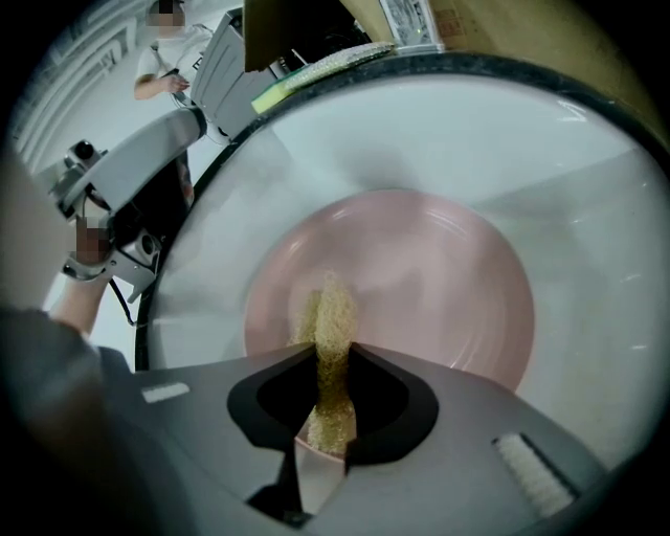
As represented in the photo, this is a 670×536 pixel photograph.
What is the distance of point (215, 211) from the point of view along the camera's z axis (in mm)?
181

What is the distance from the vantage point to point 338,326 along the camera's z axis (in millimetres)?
97

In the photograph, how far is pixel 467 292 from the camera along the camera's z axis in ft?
0.42

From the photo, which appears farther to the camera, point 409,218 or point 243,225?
point 243,225

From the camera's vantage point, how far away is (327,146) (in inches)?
6.90

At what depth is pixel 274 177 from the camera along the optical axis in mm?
212

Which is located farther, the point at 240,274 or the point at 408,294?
the point at 240,274

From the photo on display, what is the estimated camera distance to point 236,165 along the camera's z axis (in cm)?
18.2

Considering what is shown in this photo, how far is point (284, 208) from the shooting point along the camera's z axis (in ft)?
0.72

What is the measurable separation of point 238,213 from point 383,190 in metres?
0.20

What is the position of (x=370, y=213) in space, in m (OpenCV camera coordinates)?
(0.040, -0.064, 0.188)

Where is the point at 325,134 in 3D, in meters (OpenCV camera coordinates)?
(-0.015, -0.161, 0.162)

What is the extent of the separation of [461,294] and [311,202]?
8.85 inches

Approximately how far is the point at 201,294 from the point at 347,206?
0.23 meters

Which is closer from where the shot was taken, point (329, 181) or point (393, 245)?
point (393, 245)

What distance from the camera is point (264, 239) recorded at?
21.2 cm

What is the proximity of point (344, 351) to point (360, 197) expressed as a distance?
0.17m

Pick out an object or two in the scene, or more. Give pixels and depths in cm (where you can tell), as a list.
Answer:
- pink plate (440, 283)
- yellowish sponge (330, 315): 9.9 cm
